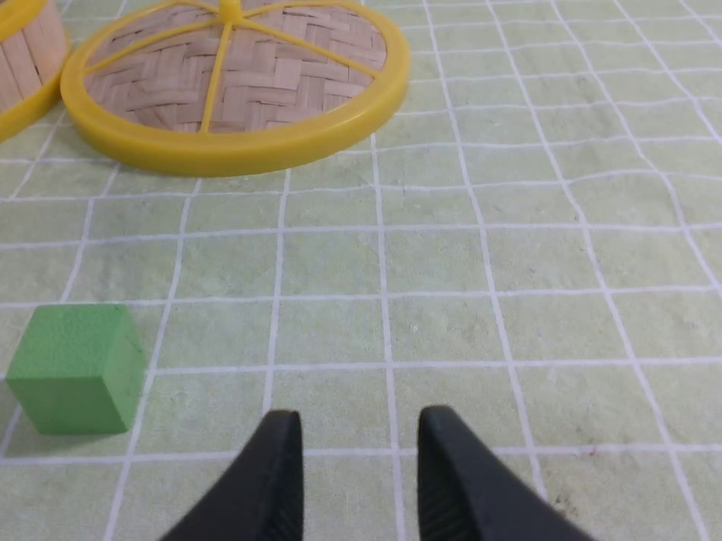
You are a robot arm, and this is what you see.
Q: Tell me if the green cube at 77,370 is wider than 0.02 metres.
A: yes
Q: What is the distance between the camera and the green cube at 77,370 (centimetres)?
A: 23.8 centimetres
